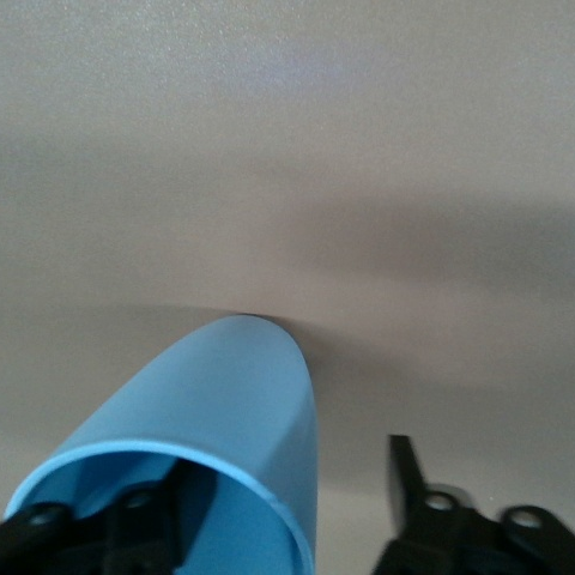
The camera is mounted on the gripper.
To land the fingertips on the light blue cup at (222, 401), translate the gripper 0.02 metres left, 0.03 metres up and 0.04 metres back.
